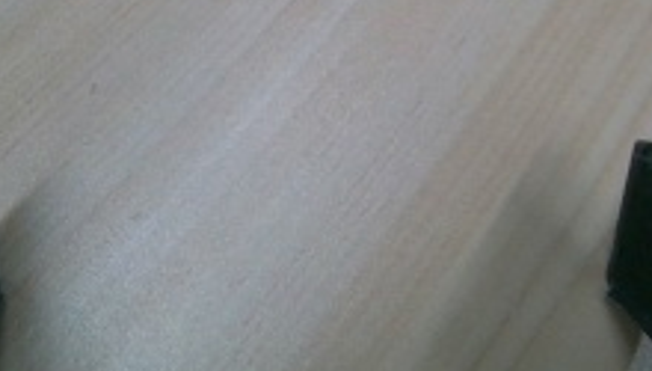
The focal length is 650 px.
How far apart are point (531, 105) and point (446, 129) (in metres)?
0.020

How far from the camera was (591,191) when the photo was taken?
0.141m

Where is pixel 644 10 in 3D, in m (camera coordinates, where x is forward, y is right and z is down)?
(0.160, 0.075, -0.042)

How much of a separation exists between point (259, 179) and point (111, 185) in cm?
3.1

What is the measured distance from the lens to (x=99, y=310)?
0.120 m

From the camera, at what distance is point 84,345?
4.64 inches

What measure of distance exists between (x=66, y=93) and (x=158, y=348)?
2.33 inches

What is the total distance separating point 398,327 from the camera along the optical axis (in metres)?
0.126

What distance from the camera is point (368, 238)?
0.432 feet

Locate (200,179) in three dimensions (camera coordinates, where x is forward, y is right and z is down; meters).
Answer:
(0.132, -0.026, -0.001)

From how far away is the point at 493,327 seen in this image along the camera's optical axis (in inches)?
5.05

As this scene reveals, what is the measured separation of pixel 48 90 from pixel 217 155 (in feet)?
0.136

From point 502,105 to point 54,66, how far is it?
100mm

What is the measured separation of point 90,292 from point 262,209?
1.47 inches

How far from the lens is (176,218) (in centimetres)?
12.8

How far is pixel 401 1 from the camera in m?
0.154

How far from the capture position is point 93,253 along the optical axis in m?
0.124

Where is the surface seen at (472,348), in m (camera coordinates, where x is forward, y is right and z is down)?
(0.126, 0.026, 0.030)
